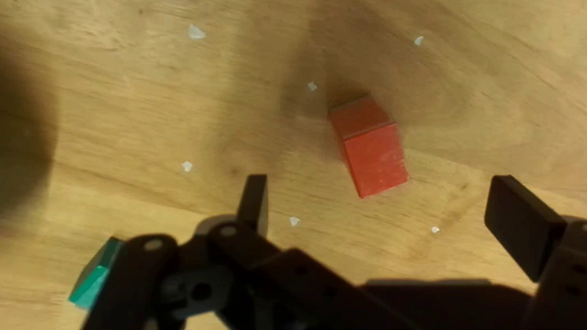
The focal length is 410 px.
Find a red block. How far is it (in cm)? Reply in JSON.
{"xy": [364, 126], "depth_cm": 18.8}
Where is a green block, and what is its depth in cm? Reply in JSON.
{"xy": [92, 278], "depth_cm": 22.1}
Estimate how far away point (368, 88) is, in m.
0.219
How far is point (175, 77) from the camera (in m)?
0.202
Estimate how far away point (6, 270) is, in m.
0.239
